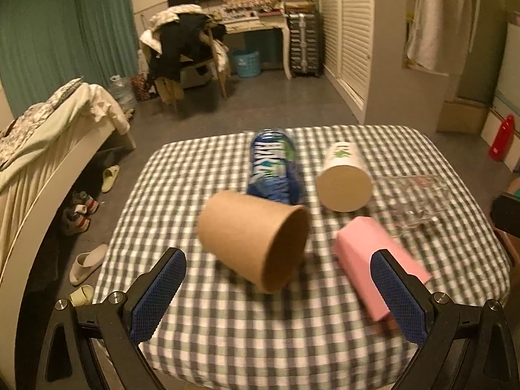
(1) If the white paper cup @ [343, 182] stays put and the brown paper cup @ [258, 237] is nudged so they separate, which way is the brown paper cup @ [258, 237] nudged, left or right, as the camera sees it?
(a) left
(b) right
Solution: (a) left
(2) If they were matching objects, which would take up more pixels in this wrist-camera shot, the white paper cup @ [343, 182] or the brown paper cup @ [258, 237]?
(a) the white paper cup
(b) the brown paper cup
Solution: (b) the brown paper cup
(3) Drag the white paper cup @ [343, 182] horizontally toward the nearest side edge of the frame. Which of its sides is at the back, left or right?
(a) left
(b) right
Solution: (a) left
